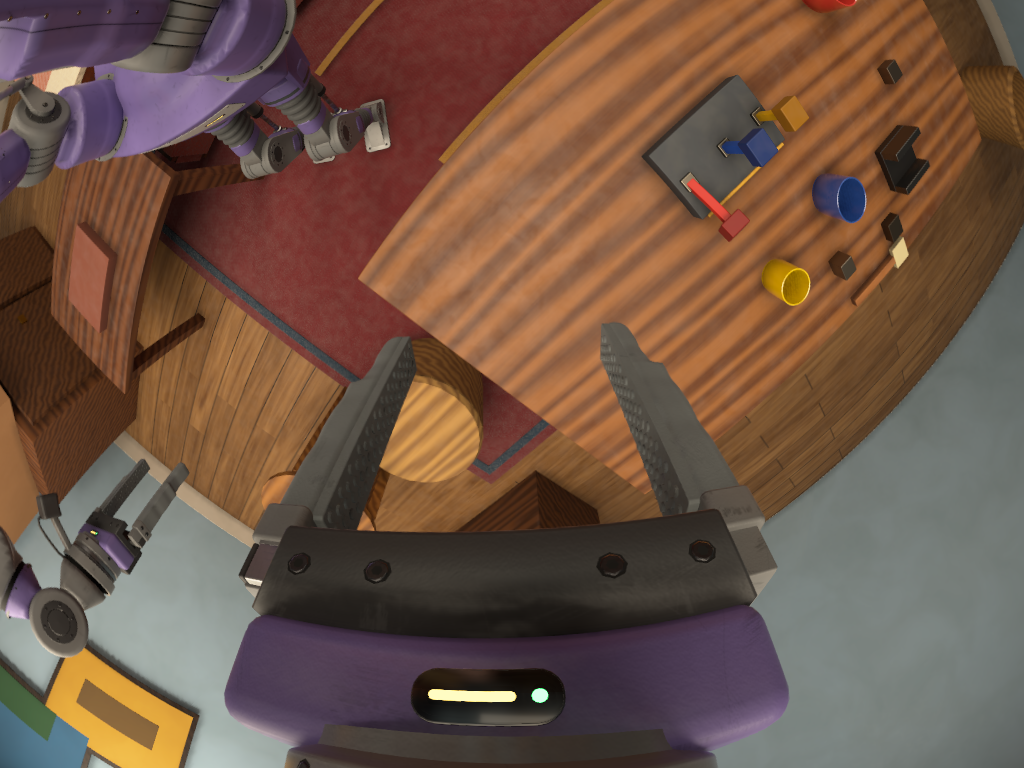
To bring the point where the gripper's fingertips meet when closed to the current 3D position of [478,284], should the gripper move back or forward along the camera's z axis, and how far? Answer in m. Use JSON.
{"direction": "forward", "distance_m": 0.396}

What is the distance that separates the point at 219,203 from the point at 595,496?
2151 millimetres

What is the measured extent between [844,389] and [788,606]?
1266 millimetres

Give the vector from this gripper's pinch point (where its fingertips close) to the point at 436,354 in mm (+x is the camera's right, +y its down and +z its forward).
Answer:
(-253, -84, 1148)

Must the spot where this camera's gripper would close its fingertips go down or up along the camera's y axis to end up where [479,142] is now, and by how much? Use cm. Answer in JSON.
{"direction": "up", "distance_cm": 30.7}

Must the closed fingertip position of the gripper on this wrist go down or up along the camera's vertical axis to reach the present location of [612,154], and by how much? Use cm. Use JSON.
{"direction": "up", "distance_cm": 29.8}

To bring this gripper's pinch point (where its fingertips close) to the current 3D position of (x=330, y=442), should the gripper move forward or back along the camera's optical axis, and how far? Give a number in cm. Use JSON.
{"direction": "back", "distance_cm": 6.5}

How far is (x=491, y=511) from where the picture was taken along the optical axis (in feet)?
6.134

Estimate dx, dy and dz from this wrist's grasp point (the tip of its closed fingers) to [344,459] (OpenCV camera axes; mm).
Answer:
(-42, 36, -71)

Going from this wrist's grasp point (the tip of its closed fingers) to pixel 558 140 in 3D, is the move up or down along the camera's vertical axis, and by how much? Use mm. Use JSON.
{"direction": "up", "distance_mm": 310}

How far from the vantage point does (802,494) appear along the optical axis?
1.978m

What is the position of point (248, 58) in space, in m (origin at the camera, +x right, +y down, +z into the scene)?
(-0.332, -0.410, 0.293)

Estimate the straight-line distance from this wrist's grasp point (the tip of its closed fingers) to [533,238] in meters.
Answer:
0.409

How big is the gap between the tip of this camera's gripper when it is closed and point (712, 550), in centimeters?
12.6

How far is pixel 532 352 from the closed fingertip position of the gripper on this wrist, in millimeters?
456

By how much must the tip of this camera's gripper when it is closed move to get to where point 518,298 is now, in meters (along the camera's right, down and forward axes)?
(0.012, -0.111, 0.407)

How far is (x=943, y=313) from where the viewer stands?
51.66 inches

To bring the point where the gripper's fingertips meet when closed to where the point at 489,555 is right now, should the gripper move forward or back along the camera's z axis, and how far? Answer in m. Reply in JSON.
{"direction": "back", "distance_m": 0.109}

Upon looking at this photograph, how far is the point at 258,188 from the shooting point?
1111 millimetres

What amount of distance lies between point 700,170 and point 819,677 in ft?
7.810
